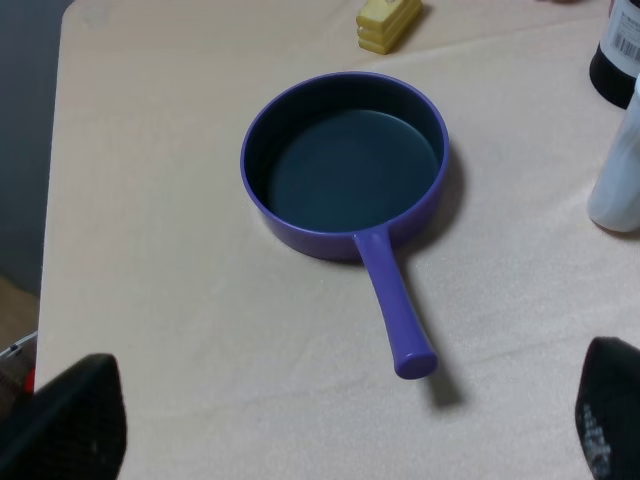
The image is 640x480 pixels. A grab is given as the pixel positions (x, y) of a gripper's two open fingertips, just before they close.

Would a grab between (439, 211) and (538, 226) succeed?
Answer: No

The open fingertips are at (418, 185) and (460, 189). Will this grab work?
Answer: Yes

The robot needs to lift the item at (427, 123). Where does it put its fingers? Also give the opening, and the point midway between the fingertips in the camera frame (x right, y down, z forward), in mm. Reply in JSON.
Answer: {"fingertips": [[367, 224], [463, 233]], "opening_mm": 64, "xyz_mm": [64, -6, 409]}

